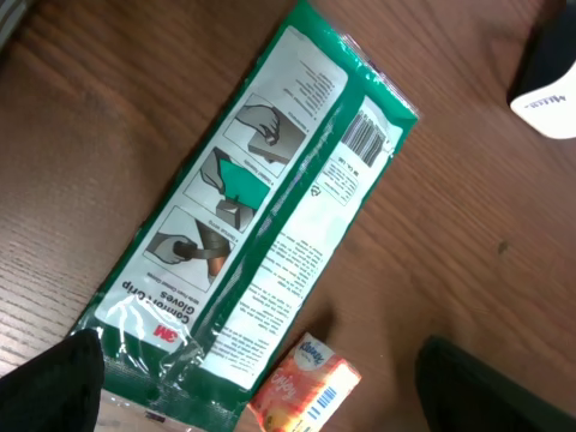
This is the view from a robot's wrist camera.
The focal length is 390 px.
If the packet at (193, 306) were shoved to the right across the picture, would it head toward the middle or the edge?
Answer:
The middle.
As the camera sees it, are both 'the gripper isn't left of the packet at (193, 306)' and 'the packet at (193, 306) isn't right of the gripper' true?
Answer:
Yes.
